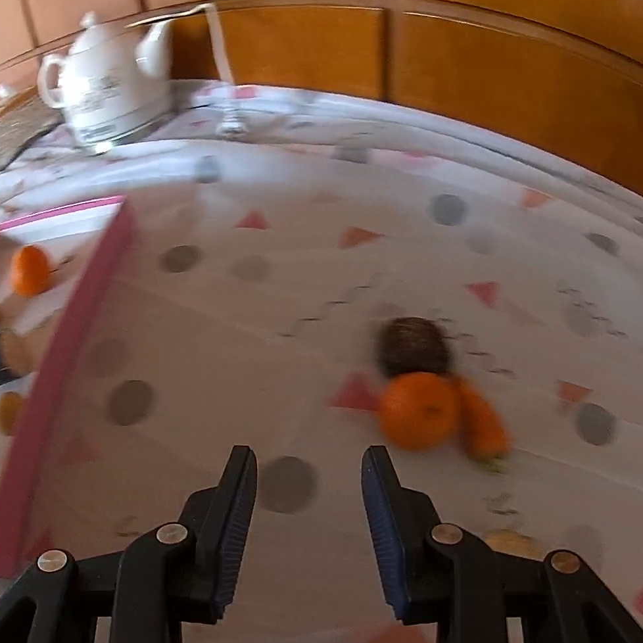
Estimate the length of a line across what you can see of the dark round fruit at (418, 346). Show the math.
Real size ≈ 4.2 cm
Edge pixels: (375, 349), (449, 344)
Apparent size = √((449 - 375)² + (349 - 344)²) = 74 px
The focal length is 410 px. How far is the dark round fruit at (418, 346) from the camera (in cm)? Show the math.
Distance from the camera = focal length · real size / apparent size = 410 · 4.2 / 74 = 23.3 cm
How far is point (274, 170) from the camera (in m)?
0.332
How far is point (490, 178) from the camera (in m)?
0.287
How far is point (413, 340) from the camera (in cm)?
21.6
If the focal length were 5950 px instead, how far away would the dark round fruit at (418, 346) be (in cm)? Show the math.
Distance from the camera = focal length · real size / apparent size = 5950 · 4.2 / 74 = 337.7 cm
